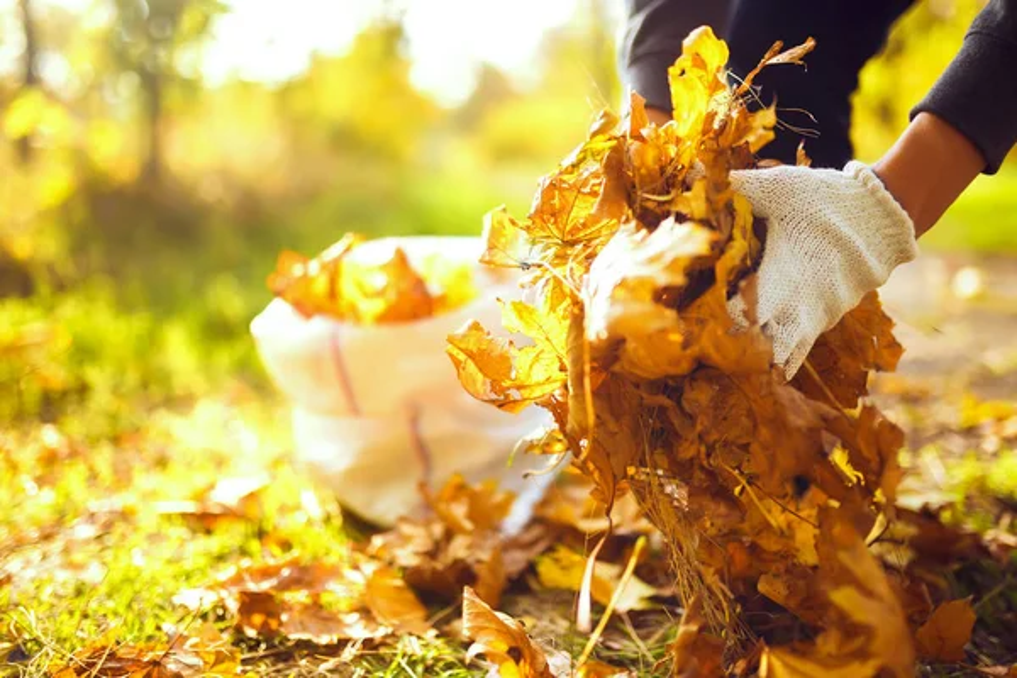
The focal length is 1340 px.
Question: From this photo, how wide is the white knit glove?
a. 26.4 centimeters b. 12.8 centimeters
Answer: b.

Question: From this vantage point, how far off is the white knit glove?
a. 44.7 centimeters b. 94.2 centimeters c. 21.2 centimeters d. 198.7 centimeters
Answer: b.

